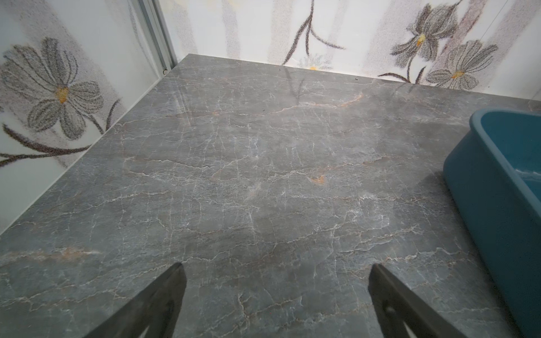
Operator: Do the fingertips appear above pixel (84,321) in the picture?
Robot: yes
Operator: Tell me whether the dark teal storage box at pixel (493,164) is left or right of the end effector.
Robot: right
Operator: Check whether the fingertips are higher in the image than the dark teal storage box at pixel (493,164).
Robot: no
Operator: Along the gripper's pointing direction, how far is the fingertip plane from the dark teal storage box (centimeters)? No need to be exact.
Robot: 9
